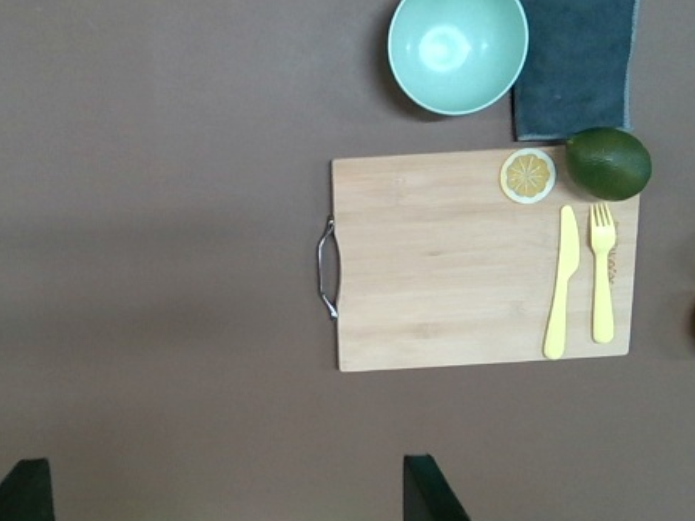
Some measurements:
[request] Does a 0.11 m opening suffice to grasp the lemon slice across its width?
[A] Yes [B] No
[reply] [A]
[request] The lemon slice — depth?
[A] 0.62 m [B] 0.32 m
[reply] [A]
